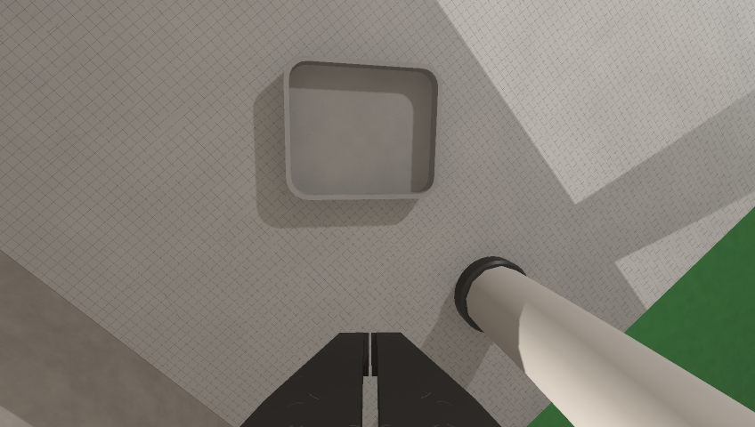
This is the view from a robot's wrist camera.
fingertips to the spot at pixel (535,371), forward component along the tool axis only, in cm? 14.2
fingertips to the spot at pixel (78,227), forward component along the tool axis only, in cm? 23.1
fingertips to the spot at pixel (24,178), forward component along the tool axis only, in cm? 23.0
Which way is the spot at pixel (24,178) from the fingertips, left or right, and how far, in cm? left 30.6
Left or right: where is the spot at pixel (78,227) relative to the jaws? left
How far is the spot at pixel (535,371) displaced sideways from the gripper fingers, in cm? right 13.1
